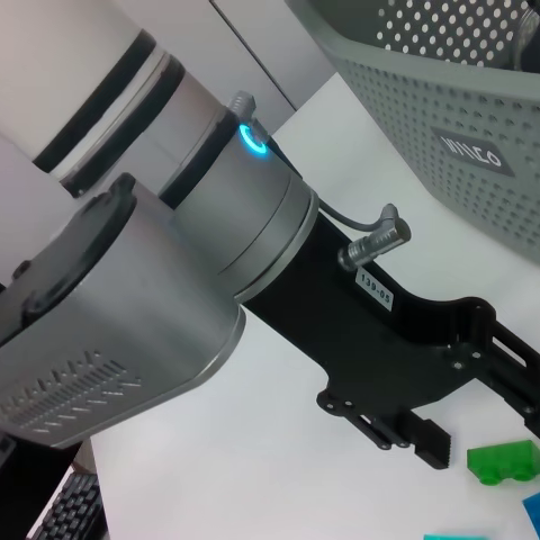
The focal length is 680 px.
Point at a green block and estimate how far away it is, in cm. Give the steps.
Pixel: (515, 460)
Endpoints: (503, 445), (508, 477)
Size in the image = sqrt((508 - 503)^2 + (477 - 445)^2) = 32 px
True size ≈ 1.5 cm
Distance = focal length * true size / size in the image = 680 * 1.5 / 32 = 31.9 cm
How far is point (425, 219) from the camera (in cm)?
47.7
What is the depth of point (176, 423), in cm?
51.0
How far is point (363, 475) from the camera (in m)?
0.369
